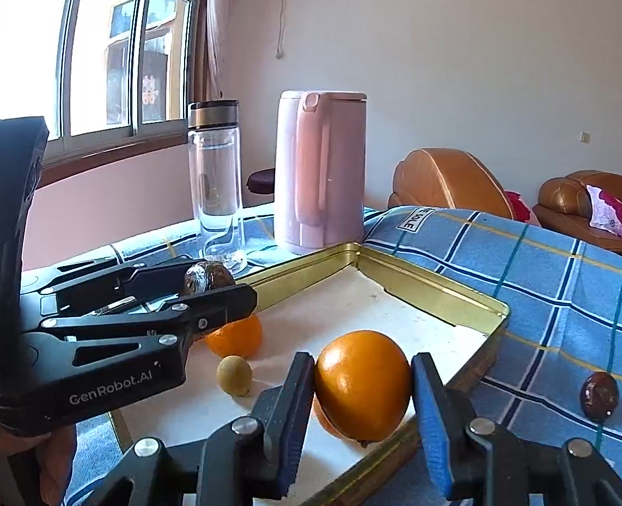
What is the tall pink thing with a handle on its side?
A kettle or jug

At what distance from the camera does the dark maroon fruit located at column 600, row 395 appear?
0.162 m.

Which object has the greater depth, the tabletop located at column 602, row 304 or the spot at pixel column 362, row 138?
The spot at pixel column 362, row 138.

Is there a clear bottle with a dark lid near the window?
Yes, there is.

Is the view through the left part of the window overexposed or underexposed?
Overexposed

